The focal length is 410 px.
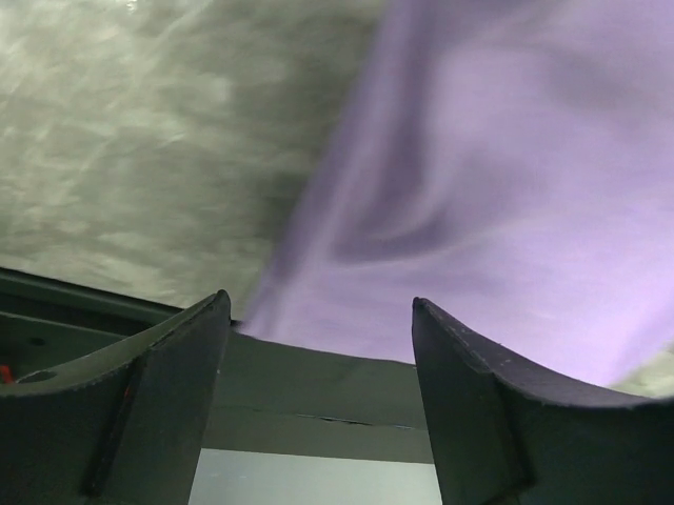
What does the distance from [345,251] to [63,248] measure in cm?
11.4

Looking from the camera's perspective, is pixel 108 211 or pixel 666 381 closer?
pixel 108 211

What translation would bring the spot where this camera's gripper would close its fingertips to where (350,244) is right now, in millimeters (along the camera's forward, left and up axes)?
(32, -12, 22)

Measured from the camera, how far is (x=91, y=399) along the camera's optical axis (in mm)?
67

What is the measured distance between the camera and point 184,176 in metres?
0.148

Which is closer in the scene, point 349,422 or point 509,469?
point 509,469

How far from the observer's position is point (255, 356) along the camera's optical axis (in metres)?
0.219

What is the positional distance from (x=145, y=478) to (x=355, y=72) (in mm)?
125

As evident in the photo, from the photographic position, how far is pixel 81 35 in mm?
114

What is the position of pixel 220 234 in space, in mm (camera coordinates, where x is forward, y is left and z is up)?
(167, 46, 9)

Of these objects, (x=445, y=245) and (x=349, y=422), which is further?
(x=349, y=422)

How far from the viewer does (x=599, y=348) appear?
0.267 m

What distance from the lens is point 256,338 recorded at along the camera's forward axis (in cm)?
21.1

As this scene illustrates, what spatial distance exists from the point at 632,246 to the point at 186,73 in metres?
0.223

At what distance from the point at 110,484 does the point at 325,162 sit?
11.5cm

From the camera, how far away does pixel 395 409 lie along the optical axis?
0.280m

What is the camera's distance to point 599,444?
0.159 ft

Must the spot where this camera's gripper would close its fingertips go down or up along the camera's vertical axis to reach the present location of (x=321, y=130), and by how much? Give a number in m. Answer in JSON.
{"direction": "up", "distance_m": 0.061}

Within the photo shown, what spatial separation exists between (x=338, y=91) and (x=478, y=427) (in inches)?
4.23

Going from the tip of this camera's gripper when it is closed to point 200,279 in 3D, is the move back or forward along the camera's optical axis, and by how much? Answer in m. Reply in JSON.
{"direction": "forward", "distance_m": 0.032}

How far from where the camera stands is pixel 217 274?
18.1 centimetres

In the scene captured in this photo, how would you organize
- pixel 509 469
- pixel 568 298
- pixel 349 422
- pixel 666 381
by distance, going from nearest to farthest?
pixel 509 469
pixel 568 298
pixel 349 422
pixel 666 381

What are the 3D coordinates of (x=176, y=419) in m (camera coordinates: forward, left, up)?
(0.103, 0.040, -0.041)

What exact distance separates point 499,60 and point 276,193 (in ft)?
0.297

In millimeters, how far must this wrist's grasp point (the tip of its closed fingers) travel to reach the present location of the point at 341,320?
69

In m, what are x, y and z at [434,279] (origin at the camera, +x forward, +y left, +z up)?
(0.205, -0.049, -0.012)

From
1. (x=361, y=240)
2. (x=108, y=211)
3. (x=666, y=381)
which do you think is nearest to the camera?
(x=108, y=211)
